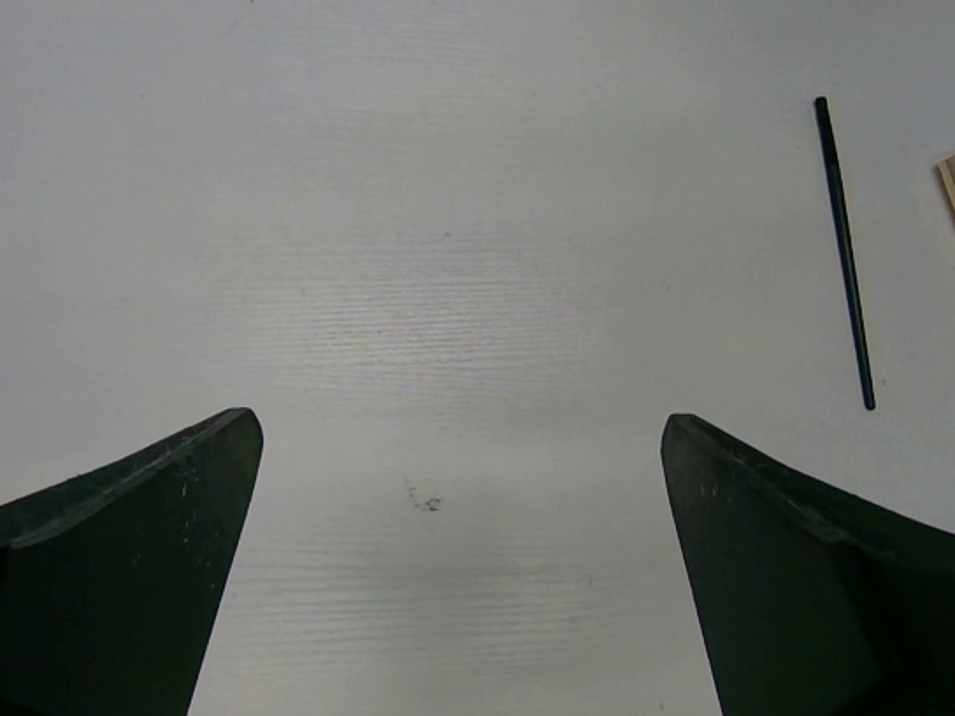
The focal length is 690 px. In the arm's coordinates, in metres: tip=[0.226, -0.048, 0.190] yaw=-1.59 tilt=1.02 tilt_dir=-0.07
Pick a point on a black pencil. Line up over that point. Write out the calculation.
Black pencil: pixel (822, 102)
Going straight down, the gripper lands at: (448, 433)
Offset right in the picture ≈ 0.193 m
Offset up in the picture ≈ 0.171 m
Picture right, in the arm's axes = (cos(yaw), sin(yaw)) = (cos(-1.59), sin(-1.59)) = (-0.019, -1.000)
Picture up, in the arm's axes = (-sin(yaw), cos(yaw)) = (1.000, -0.019)
Move = offset right × picture right + offset up × picture up = 0.193 × (-0.019, -1.000) + 0.171 × (1.000, -0.019) = (0.167, -0.196) m
New position = tip + move = (0.226, -0.048) + (0.167, -0.196) = (0.393, -0.244) m
Distance to move = √(0.167² + (-0.196)²) = 0.257 m
Lined up before the move (within 0.02 m)? 0.257 ≥ 0.02, so no
